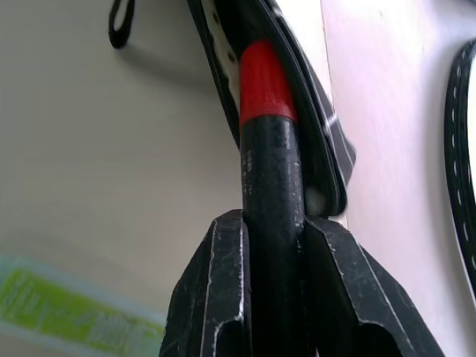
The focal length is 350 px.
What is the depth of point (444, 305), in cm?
27.3
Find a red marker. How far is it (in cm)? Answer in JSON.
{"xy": [266, 88], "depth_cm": 10.6}
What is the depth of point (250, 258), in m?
0.082
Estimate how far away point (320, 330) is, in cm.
7.1
